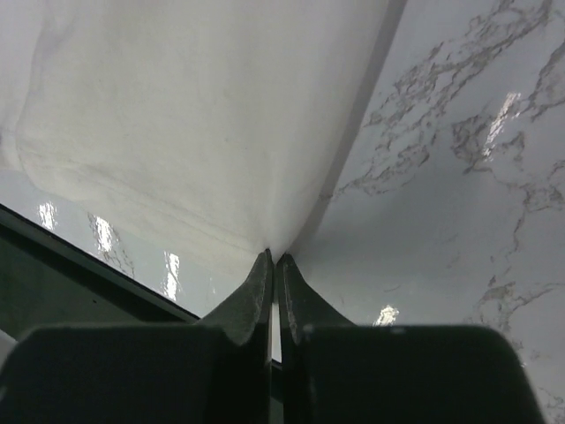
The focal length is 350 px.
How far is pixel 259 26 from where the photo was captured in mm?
118

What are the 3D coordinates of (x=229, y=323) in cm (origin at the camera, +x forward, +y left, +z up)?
(7.6, 1.1, -2.4)

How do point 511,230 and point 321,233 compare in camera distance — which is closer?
point 511,230

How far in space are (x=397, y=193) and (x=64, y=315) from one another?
25.6cm

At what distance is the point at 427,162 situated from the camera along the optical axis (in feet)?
0.37

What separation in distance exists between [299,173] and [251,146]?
0.02m

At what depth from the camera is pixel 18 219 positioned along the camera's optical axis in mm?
234

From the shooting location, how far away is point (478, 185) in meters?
0.11

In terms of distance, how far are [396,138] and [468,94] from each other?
24mm

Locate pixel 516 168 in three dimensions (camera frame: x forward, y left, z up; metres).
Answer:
(0.104, -0.072, 0.014)

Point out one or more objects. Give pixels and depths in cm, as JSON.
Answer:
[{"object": "hem", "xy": [204, 141], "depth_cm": 14.6}]

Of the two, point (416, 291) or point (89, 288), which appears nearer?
point (416, 291)

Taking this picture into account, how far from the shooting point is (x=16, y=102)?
187 millimetres

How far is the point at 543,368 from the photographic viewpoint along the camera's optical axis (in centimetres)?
12.6

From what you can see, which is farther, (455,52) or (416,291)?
(416,291)

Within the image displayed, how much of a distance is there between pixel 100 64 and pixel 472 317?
0.617 ft

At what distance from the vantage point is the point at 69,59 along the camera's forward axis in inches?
6.27

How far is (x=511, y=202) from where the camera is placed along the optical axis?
0.355 feet
